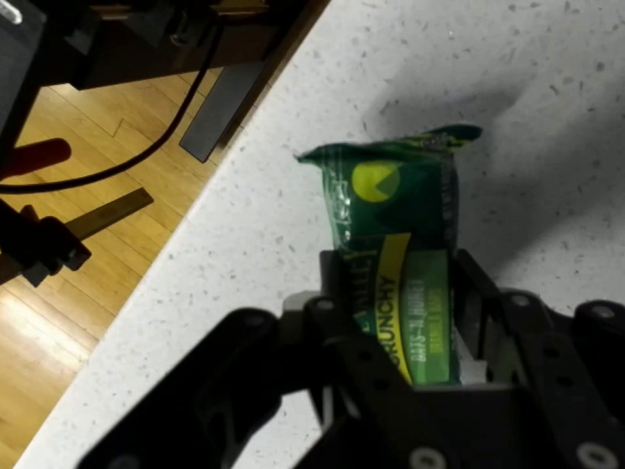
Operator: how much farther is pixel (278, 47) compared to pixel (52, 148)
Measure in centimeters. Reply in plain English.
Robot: 55.9 cm, approximately.
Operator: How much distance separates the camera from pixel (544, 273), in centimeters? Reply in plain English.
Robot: 18.9 cm, roughly.
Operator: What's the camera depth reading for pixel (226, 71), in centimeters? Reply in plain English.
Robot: Roughly 100.6 cm from the viewpoint.
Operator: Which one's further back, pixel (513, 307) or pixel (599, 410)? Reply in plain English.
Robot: Pixel (513, 307) is more distant.
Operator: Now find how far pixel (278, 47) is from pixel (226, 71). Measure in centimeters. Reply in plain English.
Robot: Best guess: 12.6 cm.
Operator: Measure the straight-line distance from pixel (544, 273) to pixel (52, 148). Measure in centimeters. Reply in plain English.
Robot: They're about 39.3 cm apart.
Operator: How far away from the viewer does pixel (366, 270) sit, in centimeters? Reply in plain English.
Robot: The camera is 15.4 cm from pixel (366, 270).
